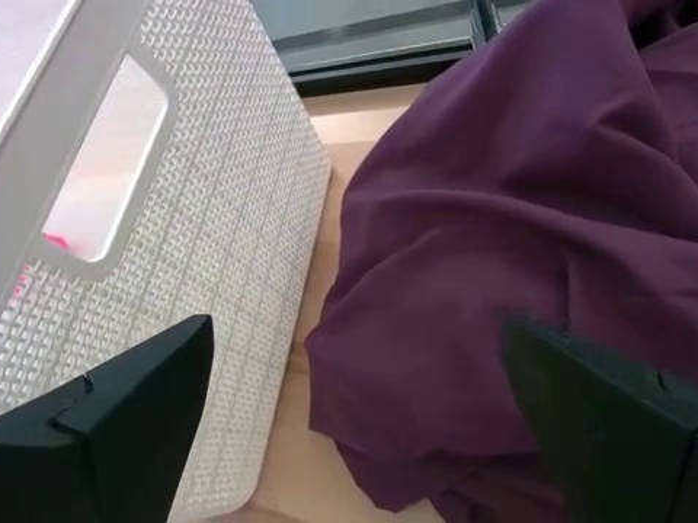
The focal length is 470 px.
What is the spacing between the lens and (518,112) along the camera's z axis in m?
0.213

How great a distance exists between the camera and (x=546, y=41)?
20.1cm

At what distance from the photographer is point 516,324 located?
104mm

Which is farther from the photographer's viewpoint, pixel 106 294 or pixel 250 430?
pixel 250 430

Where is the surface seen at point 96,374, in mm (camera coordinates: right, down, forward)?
(-40, 18, 72)

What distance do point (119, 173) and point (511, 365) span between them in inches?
16.70

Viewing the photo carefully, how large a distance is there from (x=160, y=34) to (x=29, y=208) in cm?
9.1

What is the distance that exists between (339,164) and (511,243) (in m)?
0.187

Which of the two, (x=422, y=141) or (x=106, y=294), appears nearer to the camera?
(x=106, y=294)

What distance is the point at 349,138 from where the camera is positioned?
378mm

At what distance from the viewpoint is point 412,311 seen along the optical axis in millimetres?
232

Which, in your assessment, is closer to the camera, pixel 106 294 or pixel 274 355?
pixel 106 294

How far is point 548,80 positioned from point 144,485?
0.204m

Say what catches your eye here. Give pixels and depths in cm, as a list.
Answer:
- maroon cloth (560, 218): 19.5 cm

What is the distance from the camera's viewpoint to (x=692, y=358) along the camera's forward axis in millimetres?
174

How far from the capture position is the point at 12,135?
135 mm

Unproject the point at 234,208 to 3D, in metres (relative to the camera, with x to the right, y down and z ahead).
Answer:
(-0.060, -0.028, 0.245)

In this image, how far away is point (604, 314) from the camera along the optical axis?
0.185 metres
